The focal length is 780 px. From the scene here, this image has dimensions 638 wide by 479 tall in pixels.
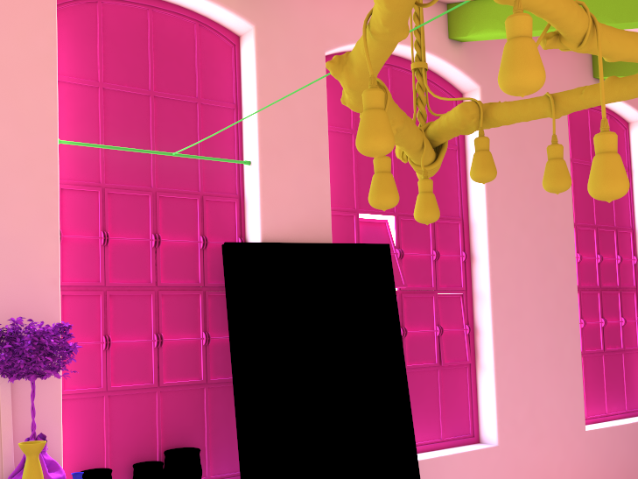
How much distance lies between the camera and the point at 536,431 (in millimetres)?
6120

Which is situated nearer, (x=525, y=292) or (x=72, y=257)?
(x=72, y=257)

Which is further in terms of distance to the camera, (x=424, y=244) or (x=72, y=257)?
(x=424, y=244)

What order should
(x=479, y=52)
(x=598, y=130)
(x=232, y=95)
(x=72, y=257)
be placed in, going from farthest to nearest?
(x=598, y=130)
(x=479, y=52)
(x=232, y=95)
(x=72, y=257)

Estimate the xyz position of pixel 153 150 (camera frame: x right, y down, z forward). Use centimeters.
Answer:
(-100, -54, 477)

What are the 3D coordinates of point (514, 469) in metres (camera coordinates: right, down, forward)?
(1.52, 1.80, 5.92)

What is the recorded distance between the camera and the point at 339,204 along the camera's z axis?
5.53 m

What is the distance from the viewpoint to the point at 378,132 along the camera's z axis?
6.45 ft

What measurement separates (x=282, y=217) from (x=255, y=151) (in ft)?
1.47

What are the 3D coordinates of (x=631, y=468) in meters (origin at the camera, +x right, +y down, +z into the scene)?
(2.81, 2.06, 6.77)

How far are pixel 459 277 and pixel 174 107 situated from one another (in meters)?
2.61

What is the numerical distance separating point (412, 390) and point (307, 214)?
1619 millimetres

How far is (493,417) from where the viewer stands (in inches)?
233

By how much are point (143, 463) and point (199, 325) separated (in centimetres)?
88

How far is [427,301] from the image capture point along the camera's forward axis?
232 inches

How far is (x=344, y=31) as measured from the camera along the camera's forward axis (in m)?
5.46

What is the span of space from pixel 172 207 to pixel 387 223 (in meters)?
1.76

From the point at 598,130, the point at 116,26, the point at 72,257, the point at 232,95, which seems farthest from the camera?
the point at 598,130

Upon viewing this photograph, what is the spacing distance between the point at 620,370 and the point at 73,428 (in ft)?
16.8

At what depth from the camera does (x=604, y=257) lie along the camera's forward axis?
7234mm

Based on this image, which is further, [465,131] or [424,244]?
[424,244]

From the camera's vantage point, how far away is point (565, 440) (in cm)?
631

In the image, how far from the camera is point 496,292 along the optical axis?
19.8ft
